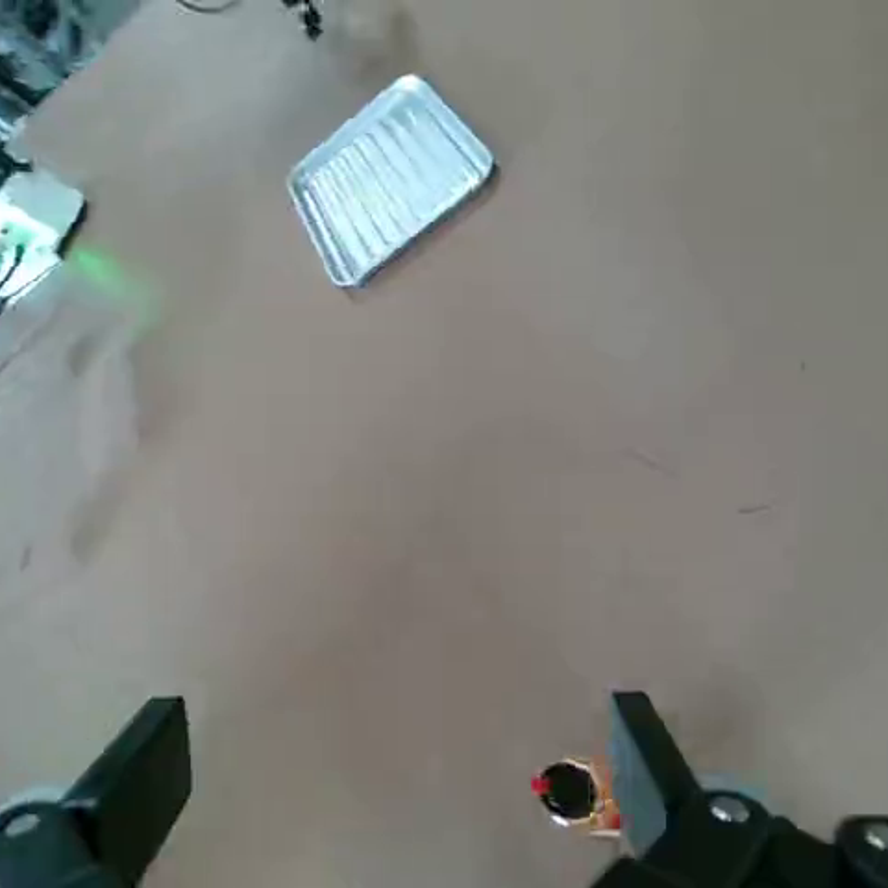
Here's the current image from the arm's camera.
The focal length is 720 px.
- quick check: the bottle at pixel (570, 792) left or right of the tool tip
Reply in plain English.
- Relative to the end effector, the bottle at pixel (570, 792) falls on the right.
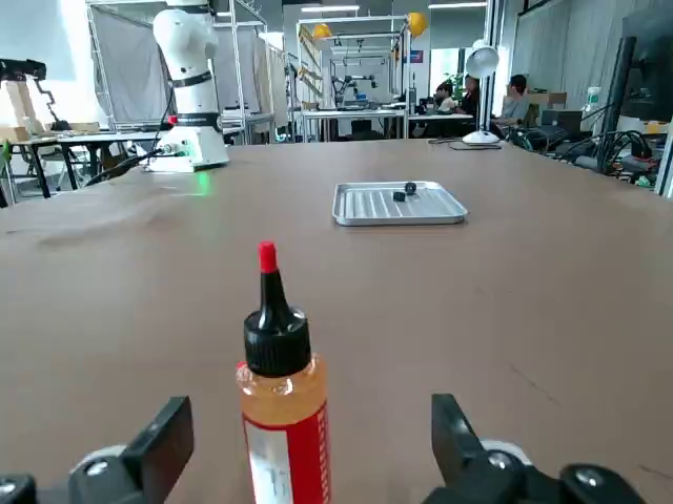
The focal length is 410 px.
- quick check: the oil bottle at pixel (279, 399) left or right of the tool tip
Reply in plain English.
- Relative to the end effector, the oil bottle at pixel (279, 399) falls on the left.
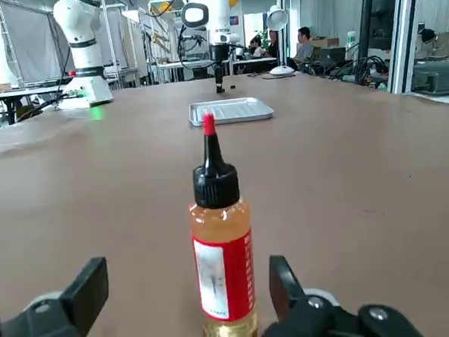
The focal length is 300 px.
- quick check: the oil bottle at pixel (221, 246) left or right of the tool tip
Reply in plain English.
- Relative to the end effector, the oil bottle at pixel (221, 246) falls on the right.
